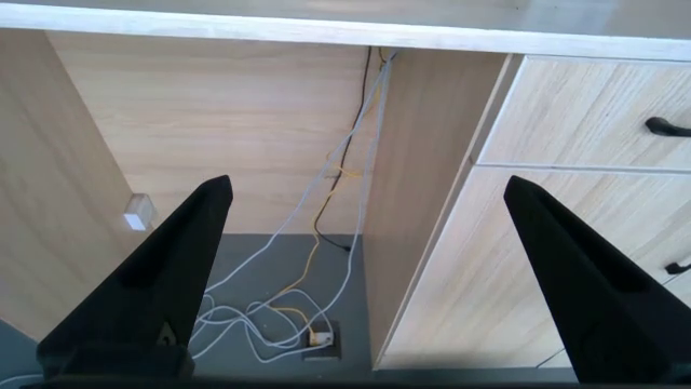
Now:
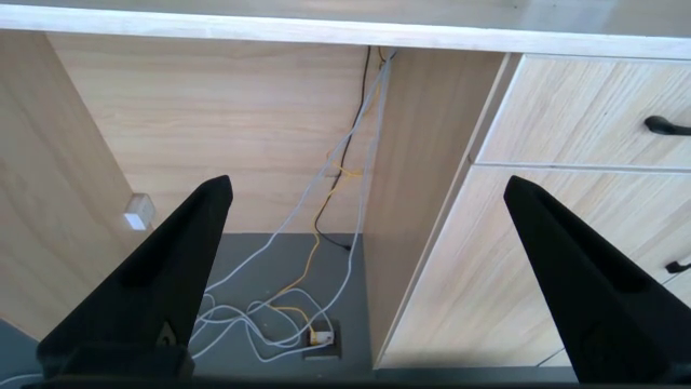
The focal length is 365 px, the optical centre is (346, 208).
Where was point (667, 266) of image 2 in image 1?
[667, 267]
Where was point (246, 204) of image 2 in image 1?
[246, 205]
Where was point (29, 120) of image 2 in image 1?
[29, 120]
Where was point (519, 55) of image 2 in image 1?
[521, 56]
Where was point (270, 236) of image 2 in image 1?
[270, 236]
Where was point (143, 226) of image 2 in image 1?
[142, 226]
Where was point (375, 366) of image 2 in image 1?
[374, 367]
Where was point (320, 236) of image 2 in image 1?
[319, 237]
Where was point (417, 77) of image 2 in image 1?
[418, 78]
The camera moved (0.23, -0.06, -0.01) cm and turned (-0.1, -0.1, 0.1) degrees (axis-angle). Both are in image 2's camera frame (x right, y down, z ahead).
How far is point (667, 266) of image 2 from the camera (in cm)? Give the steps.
Match in image 1: (667, 267)
Lens distortion: small
Corrected for the turn = (667, 267) rotated by (0.1, 0.1, -0.1) degrees = (668, 266)
Disparity in x = 668 - 667 = 1 px, too small to triangulate
Depth: about 62.6 cm
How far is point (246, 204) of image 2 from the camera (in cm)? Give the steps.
Match in image 1: (246, 205)
Lens distortion: small
Corrected for the turn = (246, 205) rotated by (0.1, 0.1, -0.1) degrees = (247, 205)
Disparity in x = 247 - 246 = 1 px, too small to triangulate
Depth: about 122.9 cm
